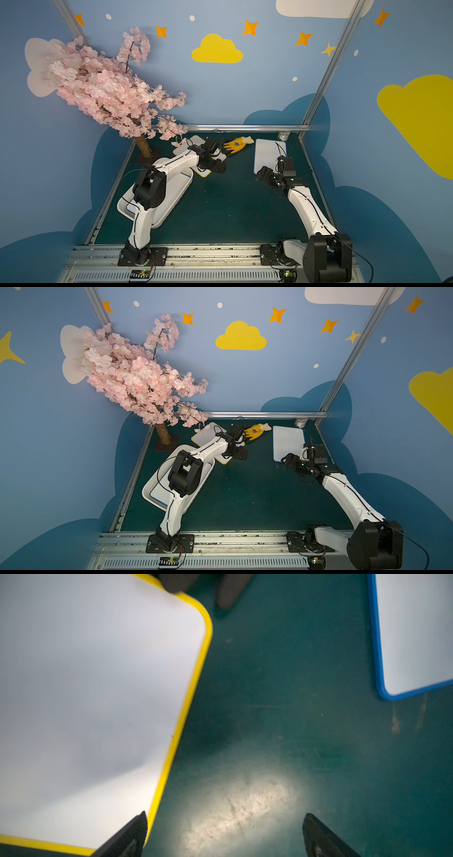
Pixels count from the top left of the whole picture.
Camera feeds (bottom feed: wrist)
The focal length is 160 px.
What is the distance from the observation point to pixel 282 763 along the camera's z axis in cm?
16.1

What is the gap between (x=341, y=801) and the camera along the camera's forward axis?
17.8cm

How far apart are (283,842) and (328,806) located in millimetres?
63

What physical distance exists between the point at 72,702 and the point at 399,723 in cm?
32.7

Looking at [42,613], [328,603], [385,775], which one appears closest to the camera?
[42,613]

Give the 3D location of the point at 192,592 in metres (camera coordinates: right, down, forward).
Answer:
(-0.027, -0.101, 0.131)

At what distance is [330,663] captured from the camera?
0.530 ft

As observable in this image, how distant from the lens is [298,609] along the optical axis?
0.151 m

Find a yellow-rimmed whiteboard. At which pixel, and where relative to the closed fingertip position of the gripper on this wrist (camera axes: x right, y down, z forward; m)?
(93, 696), offset (-0.103, -0.069, 0.029)

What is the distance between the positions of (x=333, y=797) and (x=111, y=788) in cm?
22.2

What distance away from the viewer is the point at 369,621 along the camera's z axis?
0.166 meters

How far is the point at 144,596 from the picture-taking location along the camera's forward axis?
125 mm

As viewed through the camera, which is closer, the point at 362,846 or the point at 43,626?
the point at 43,626

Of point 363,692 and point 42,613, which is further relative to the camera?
point 363,692

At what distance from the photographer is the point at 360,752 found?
177 millimetres

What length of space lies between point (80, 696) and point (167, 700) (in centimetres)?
6.4

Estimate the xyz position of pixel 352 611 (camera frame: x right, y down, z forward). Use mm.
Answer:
(131, -105, 161)

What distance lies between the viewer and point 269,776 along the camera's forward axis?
159 mm
